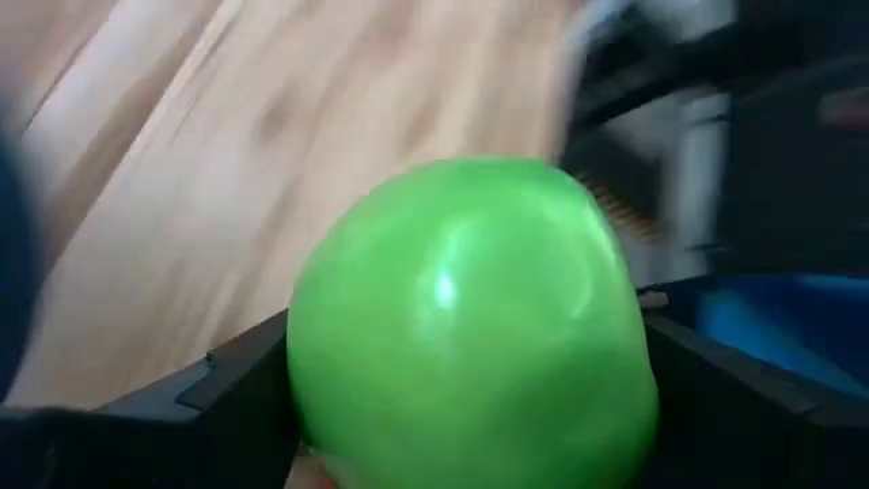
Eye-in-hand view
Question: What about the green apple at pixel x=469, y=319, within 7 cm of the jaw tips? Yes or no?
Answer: Yes.

